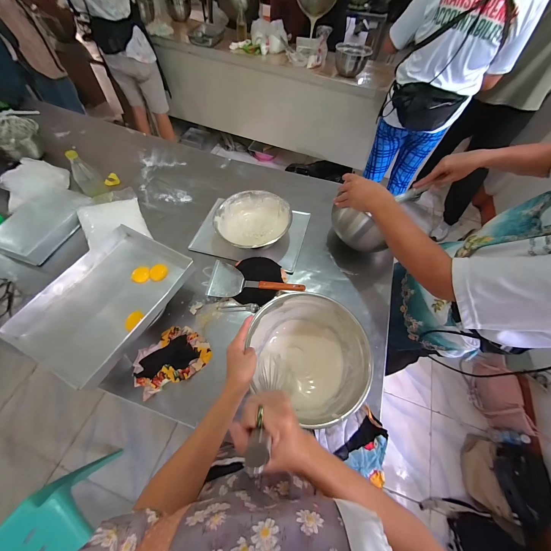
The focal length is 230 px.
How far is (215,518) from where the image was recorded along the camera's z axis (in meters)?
0.204

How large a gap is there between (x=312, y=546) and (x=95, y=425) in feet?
4.454

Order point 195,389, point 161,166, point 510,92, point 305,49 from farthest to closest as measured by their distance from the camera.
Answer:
1. point 305,49
2. point 510,92
3. point 161,166
4. point 195,389

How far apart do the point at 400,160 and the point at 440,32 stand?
1.882ft

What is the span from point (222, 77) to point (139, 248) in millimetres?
1847

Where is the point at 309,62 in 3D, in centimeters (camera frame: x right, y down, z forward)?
(21.4, -134.2, 147.3)

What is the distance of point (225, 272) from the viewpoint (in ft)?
2.261

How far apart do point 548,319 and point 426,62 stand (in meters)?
1.156

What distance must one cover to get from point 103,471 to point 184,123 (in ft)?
9.074

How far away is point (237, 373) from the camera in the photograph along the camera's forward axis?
0.405 meters

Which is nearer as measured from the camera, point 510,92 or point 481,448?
point 481,448

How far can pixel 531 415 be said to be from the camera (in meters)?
1.179

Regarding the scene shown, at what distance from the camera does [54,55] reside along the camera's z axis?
5.189ft

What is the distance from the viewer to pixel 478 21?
2.729ft

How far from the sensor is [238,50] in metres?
1.560

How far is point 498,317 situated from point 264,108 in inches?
85.07

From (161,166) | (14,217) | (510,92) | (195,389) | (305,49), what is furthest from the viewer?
(305,49)

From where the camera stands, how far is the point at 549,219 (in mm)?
442

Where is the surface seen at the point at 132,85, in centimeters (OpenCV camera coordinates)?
(-100.2, -133.2, 164.0)

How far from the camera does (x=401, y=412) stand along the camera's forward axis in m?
1.259

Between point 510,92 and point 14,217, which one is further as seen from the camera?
point 510,92

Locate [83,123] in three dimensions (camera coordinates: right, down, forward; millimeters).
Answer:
(-847, -669, 1032)

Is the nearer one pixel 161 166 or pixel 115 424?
pixel 161 166
